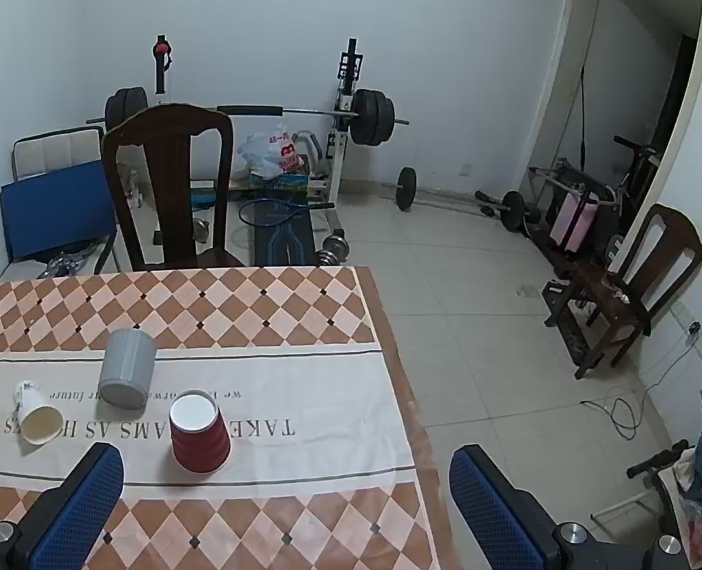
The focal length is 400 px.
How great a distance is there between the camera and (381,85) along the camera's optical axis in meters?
2.288

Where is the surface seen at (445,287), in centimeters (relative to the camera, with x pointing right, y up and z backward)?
(51.5, -0.8, -211.8)

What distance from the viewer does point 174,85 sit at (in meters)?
1.947

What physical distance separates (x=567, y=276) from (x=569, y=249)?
0.670 feet

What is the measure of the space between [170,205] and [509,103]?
8.059 ft

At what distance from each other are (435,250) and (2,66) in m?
2.388

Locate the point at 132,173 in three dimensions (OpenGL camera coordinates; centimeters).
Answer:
(-133.4, 74.4, -216.0)

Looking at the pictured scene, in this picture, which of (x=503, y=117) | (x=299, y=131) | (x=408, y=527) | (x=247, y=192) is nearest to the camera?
(x=408, y=527)

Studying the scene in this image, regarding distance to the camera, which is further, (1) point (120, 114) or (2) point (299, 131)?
(2) point (299, 131)

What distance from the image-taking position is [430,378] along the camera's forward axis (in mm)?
1609

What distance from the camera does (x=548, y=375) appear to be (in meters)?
1.765

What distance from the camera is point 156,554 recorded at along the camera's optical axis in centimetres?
36.2

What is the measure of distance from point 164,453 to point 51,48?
1.878 metres

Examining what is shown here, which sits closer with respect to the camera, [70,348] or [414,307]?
[70,348]

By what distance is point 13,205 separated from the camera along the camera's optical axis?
102.9 centimetres

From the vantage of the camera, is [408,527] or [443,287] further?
[443,287]

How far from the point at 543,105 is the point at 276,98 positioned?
1.924 m

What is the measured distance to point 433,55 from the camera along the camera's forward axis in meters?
2.204

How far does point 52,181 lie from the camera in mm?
1088

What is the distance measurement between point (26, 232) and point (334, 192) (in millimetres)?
1686

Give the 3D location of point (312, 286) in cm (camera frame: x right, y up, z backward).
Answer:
(-7.7, -0.3, -79.9)

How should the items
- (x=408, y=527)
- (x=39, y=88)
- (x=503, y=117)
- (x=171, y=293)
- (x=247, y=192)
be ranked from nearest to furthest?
(x=408, y=527)
(x=171, y=293)
(x=39, y=88)
(x=247, y=192)
(x=503, y=117)

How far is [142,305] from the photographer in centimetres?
67.6
